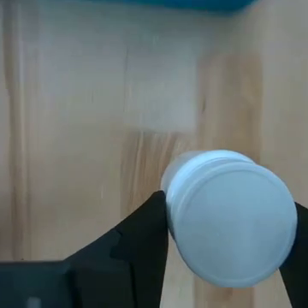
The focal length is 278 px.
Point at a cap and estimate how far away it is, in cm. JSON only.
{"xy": [179, 215], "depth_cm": 8.0}
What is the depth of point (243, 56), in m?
0.18
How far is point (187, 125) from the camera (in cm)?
17.0
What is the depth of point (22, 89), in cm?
14.7
